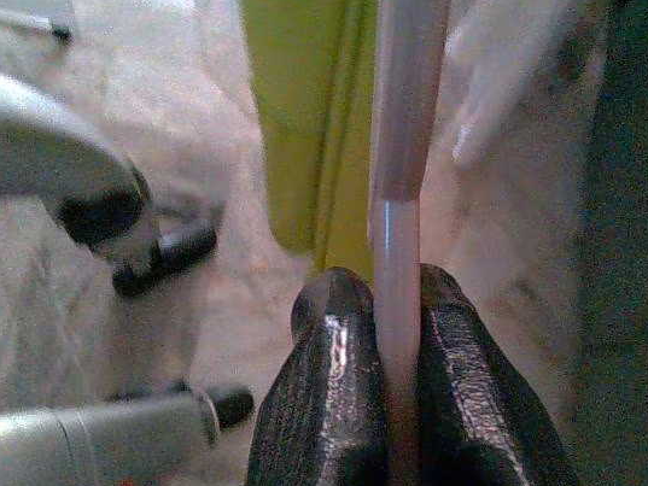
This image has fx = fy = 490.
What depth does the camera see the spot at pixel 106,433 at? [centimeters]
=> 33.3 centimeters
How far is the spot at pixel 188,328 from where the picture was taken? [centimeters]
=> 80.8 centimeters
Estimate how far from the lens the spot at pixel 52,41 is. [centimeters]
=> 96.3 centimeters
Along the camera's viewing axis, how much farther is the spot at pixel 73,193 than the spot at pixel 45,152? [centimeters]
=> 6.2 centimeters
